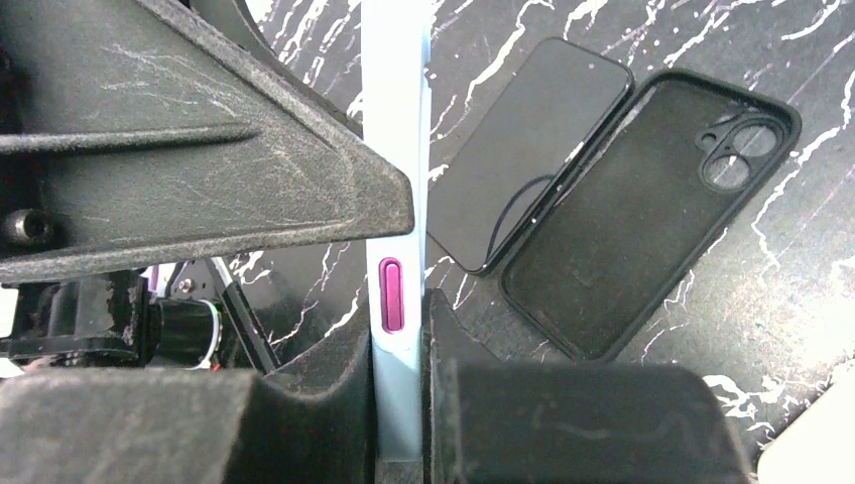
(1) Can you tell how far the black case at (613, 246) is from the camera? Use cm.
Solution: 22.5 cm
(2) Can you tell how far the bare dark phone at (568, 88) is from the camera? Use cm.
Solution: 25.6 cm
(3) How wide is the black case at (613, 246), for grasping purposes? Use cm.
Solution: 7.8 cm
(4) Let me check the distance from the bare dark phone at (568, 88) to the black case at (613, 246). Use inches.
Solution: 3.9 in
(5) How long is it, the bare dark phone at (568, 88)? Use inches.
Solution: 5.8 in
